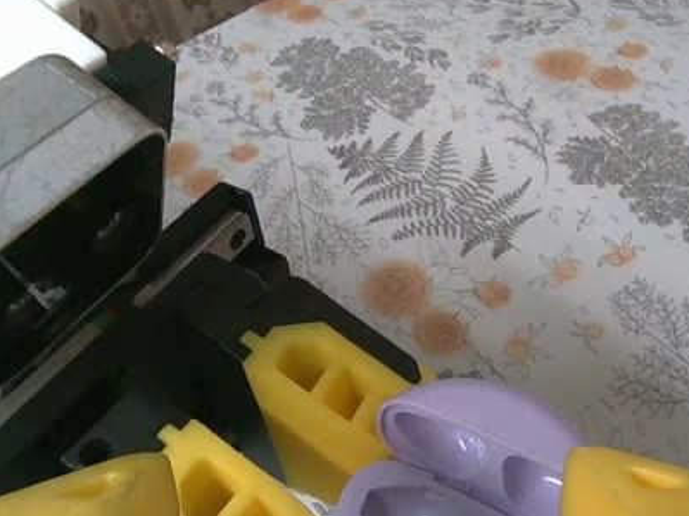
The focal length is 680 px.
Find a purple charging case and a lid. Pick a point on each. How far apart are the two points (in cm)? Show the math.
Purple charging case: pixel (472, 485), depth ≈ 12.7 cm
Lid: pixel (484, 437), depth ≈ 12.1 cm
Gap across the image ≈ 1.1 cm
Depth gap = 12.7 − 12.1 = 0.6 cm
Total distance = √(gap across the image² + depth gap²) = √(1.1² + 0.6²) = 1.3 cm
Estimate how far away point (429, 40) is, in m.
0.565
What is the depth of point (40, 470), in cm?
13.2
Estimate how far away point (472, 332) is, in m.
0.374
